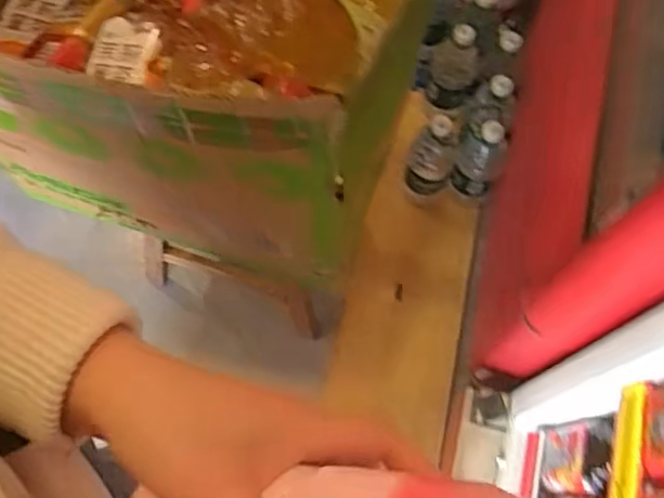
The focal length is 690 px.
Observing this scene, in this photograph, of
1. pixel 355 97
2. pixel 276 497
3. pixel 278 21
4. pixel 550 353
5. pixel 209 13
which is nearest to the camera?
pixel 276 497

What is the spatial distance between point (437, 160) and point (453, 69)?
194 millimetres

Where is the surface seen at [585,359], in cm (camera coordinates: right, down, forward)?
(28.6, 12.5, 78.0)

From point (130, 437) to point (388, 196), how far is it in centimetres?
109.7

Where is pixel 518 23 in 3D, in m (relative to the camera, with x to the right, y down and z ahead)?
(0.381, -0.462, 1.416)

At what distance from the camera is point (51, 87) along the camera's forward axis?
53.2 centimetres

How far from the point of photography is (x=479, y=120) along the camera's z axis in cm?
122.6

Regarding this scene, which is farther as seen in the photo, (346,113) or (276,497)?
(346,113)

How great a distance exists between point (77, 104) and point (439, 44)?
99.3cm

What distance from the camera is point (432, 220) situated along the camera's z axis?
1350 mm

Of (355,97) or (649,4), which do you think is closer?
(355,97)

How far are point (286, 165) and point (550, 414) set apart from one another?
1.735 feet

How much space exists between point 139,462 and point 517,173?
1.335m

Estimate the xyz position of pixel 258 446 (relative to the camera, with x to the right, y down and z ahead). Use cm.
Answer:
(-3.0, 7.9, 27.8)

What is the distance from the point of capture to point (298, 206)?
0.642 metres

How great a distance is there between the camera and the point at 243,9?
2.073 ft

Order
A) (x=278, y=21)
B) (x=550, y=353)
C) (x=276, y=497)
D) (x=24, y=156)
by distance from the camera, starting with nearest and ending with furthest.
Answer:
(x=276, y=497) → (x=278, y=21) → (x=24, y=156) → (x=550, y=353)

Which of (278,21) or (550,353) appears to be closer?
(278,21)

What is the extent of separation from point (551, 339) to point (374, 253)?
1.780ft

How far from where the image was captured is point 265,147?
55.5cm

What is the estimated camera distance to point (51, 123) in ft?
1.978

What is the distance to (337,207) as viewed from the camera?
2.087ft

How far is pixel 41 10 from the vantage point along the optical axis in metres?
0.769
